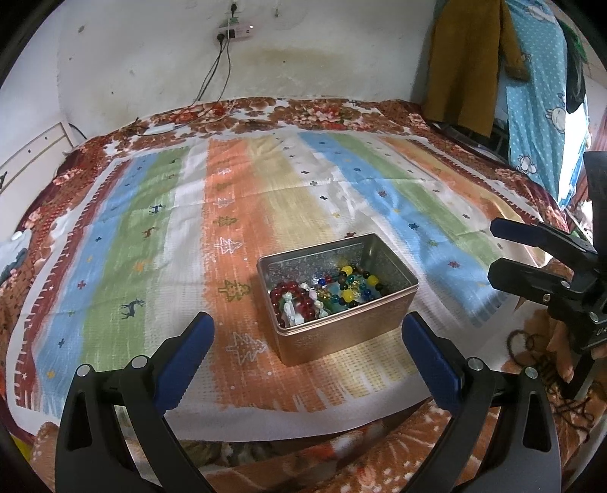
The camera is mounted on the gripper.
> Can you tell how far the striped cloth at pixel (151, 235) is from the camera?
That's 33.3 cm.
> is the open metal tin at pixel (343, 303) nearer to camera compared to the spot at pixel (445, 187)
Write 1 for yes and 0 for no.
1
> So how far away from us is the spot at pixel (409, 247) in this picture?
35.9 cm, roughly.
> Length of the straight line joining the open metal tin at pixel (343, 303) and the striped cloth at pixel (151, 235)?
That's roughly 32.7 cm.
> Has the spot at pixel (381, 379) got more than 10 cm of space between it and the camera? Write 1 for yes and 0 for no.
1
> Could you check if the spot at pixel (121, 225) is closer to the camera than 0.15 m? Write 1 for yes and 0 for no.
0
